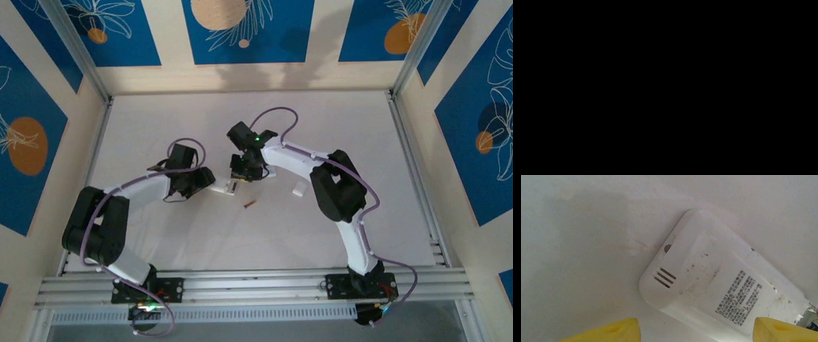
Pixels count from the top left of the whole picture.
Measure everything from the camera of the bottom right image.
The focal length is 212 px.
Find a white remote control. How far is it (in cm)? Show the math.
Location: (720, 288)
Edge pixels: (704, 334), (765, 259)
Span in the image = sqrt((765 - 704)^2 + (334 - 259)^2) = 97 px
True span: about 5.2 cm
Distance from the camera = focal length * true span / span in the image = 212 * 5.2 / 97 = 11.4 cm
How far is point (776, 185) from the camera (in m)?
0.133
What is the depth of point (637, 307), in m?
0.107
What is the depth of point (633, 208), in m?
0.099
